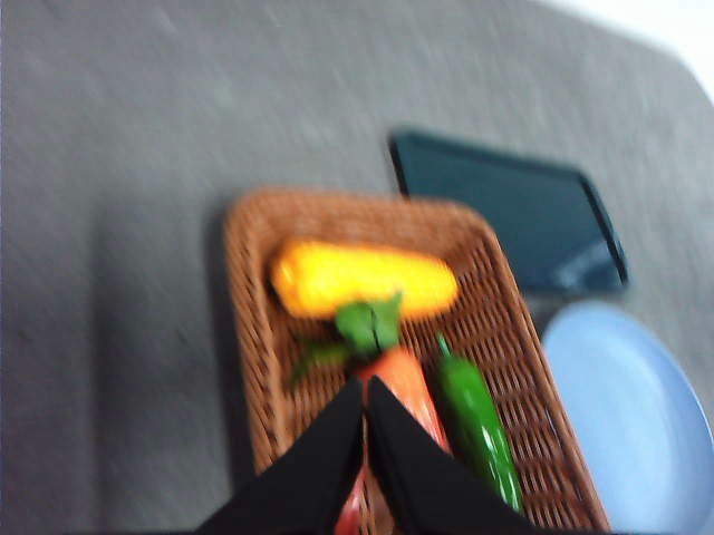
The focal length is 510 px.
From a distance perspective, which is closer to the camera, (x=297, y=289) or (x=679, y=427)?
(x=297, y=289)

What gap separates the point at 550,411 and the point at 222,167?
0.277 metres

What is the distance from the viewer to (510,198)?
507 millimetres

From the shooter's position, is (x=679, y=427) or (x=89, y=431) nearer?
(x=89, y=431)

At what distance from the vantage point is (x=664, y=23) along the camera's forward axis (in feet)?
3.157

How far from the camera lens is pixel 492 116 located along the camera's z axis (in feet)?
1.870

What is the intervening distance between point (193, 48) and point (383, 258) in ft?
0.793

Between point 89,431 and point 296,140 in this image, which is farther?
point 296,140

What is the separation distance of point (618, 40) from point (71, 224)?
937mm

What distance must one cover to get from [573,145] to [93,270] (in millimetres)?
553

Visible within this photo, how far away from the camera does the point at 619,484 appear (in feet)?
1.309

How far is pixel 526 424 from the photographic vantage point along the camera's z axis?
12.87 inches

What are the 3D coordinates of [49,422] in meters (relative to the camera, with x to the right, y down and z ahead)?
(-0.155, 0.075, 0.245)

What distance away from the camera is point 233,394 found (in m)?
0.293

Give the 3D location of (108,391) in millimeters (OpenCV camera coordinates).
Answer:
(-136, 65, 264)

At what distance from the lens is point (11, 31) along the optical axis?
0.335 metres

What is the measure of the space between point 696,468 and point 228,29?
0.547 m

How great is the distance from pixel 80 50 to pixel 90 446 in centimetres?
26.8

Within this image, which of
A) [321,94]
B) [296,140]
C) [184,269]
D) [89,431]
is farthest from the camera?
[321,94]

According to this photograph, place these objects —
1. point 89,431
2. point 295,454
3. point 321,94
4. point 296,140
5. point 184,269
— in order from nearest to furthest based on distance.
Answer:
point 295,454 < point 89,431 < point 184,269 < point 296,140 < point 321,94

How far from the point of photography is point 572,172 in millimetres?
589

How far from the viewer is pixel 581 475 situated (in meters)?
0.307

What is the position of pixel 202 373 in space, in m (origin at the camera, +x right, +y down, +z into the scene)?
(-0.096, 0.061, 0.290)
